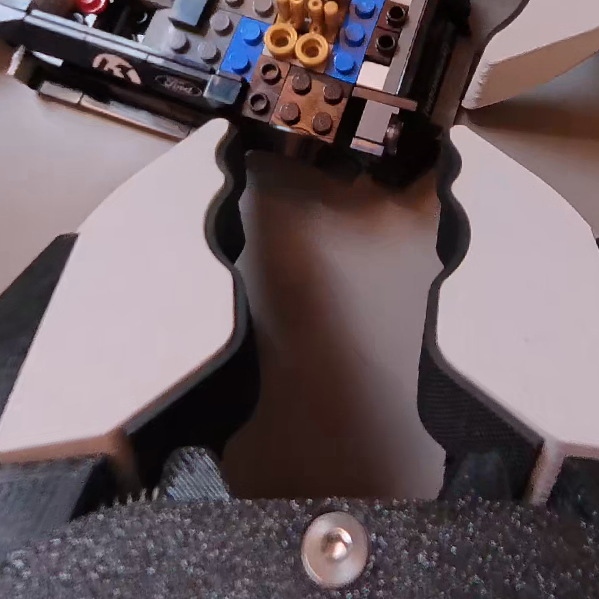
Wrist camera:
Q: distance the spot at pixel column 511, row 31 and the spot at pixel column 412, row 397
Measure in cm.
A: Just about 9.2 cm.
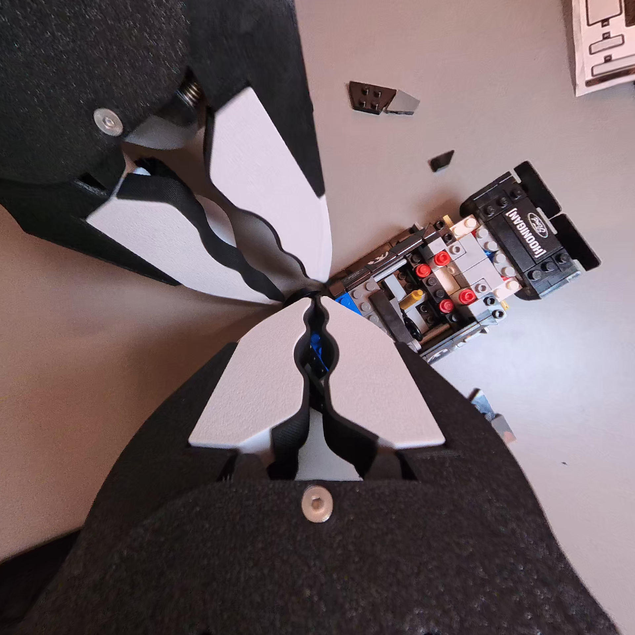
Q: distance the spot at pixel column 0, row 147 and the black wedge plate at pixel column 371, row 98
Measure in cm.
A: Just about 18.2 cm.
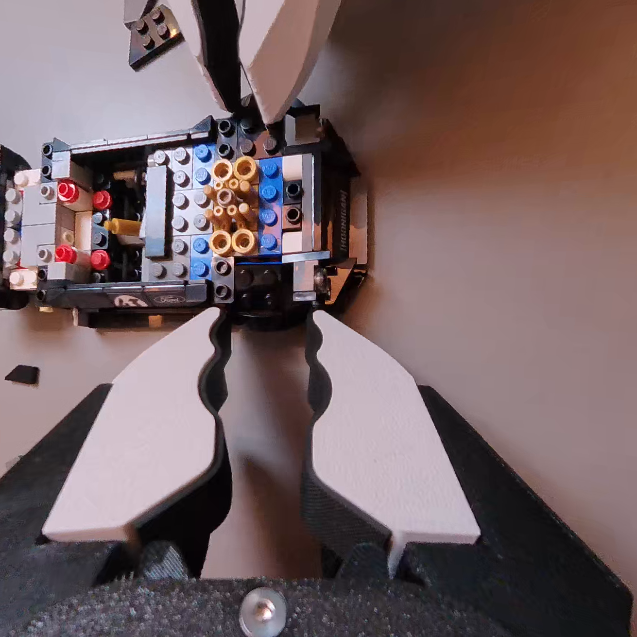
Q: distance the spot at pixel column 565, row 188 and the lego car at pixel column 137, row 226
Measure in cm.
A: Just about 15.0 cm.
